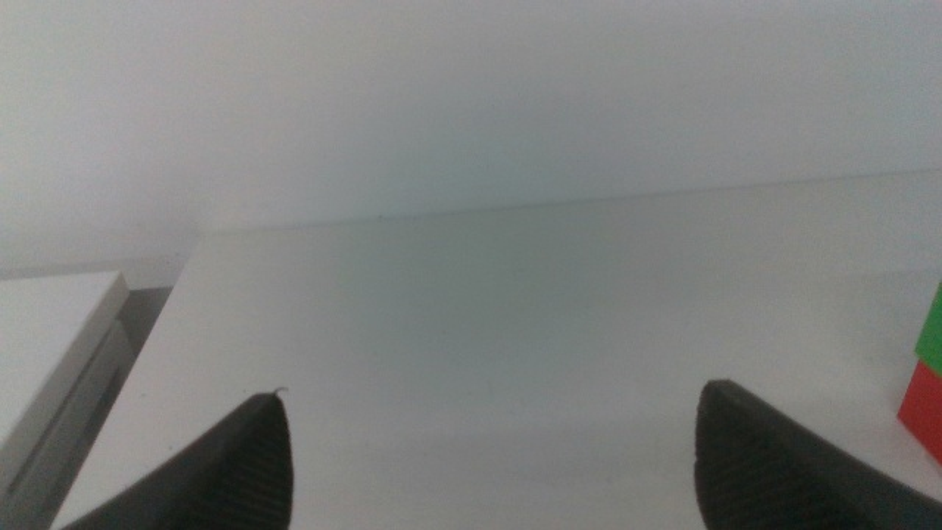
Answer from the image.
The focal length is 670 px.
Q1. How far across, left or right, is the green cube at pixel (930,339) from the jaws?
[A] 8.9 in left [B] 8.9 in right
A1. [B] 8.9 in right

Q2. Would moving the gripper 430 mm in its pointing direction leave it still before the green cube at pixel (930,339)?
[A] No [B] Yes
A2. [A] No

